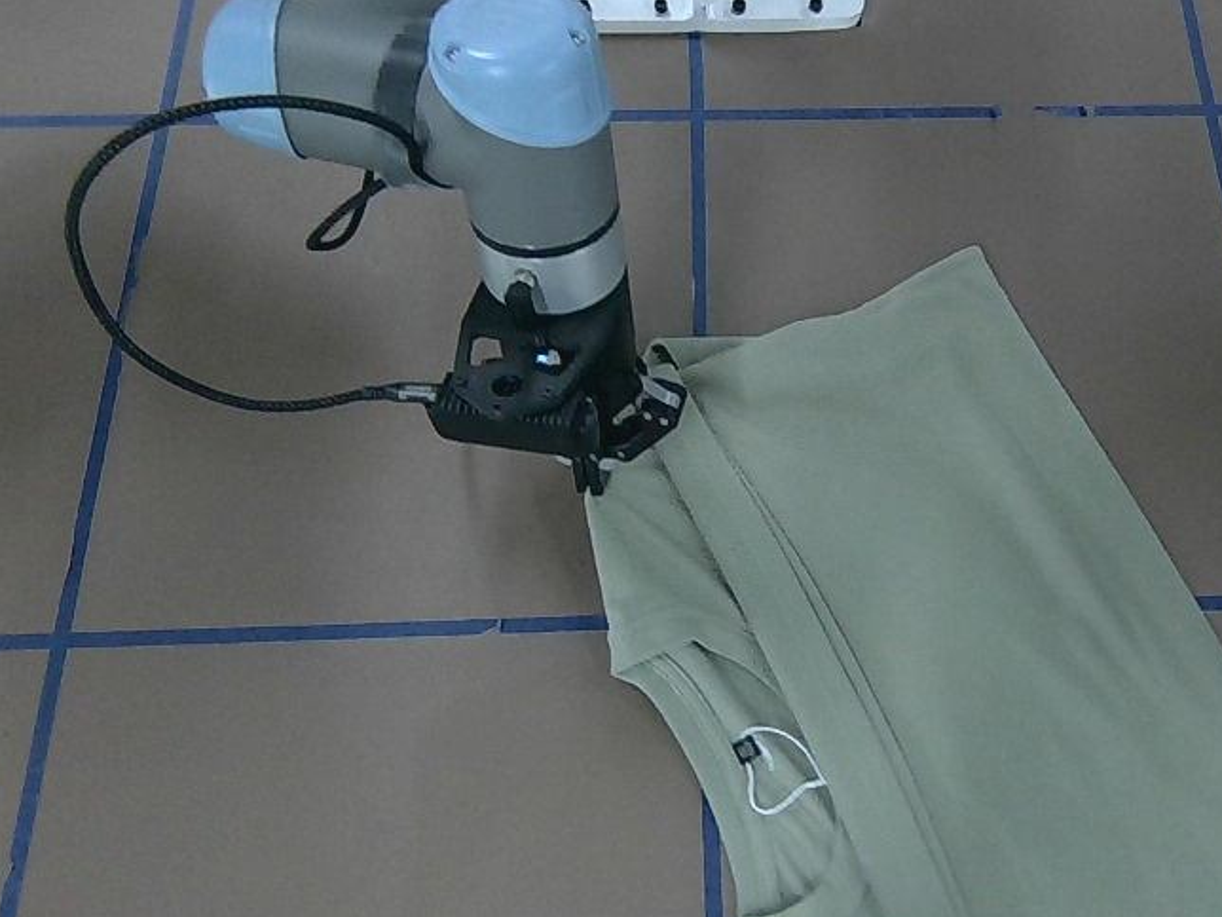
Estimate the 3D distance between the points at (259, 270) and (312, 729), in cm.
33.6
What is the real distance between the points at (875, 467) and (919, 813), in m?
0.23
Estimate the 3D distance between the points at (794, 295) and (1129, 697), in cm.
35.9
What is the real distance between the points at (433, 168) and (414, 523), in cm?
31.0
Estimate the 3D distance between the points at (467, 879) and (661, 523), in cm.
24.4
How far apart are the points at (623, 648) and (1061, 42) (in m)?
0.60
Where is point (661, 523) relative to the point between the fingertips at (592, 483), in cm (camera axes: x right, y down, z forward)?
4.3, 2.6, 1.0
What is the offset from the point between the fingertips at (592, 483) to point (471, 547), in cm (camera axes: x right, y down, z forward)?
-8.0, 4.2, 0.8
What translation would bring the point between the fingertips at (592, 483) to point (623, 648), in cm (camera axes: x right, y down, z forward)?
2.4, 10.1, -3.4
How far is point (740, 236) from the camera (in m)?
0.96
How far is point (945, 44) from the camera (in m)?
1.04
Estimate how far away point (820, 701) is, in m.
0.80
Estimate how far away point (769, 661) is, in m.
0.82
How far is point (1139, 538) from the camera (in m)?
0.86
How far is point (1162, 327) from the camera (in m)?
0.94
